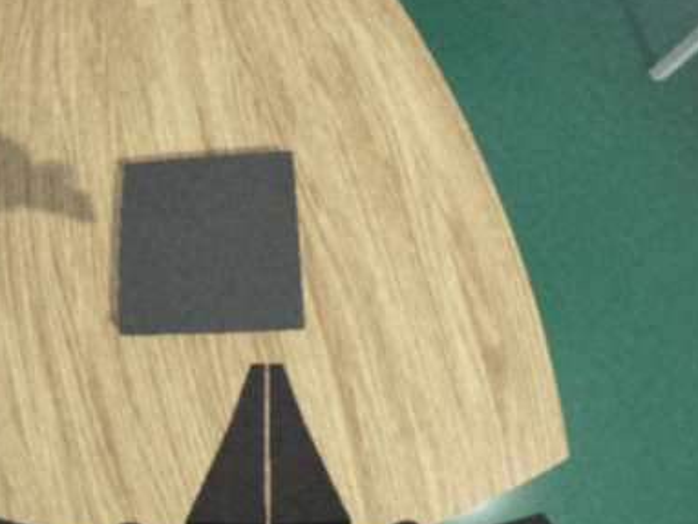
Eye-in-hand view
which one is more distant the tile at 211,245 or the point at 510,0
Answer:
point at 510,0
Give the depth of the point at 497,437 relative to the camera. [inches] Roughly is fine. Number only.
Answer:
8
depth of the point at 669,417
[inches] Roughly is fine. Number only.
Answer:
41
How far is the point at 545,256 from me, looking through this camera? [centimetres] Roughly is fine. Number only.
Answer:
107
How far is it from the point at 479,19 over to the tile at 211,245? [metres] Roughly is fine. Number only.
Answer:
1.40
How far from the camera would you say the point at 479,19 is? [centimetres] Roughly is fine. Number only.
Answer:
122
